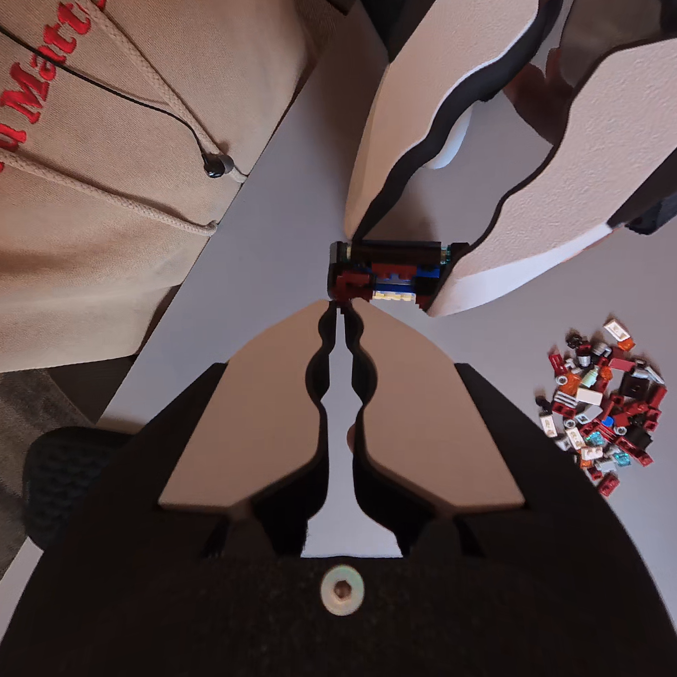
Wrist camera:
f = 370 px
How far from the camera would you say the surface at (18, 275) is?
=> 230 mm
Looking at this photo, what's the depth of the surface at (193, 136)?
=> 256 mm
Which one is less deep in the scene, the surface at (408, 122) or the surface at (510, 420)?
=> the surface at (510, 420)
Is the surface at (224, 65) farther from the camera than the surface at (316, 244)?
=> no
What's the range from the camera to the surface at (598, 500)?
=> 65 mm
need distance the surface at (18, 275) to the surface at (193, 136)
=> 141 mm
